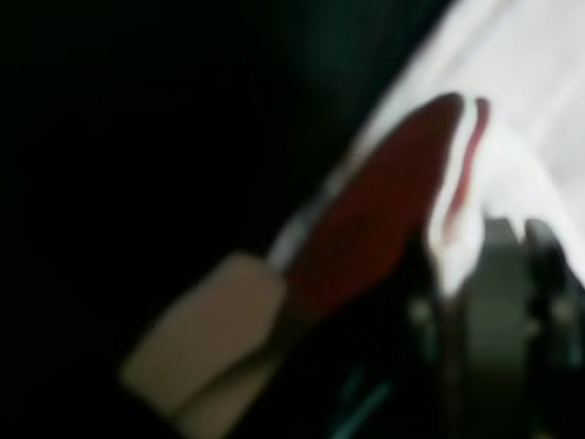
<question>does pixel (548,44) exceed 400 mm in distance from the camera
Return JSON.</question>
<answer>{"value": false}</answer>
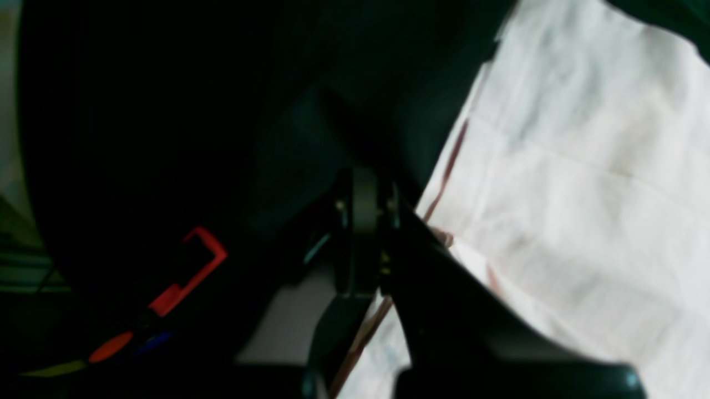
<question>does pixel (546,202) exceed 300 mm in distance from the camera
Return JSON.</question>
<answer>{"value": false}</answer>
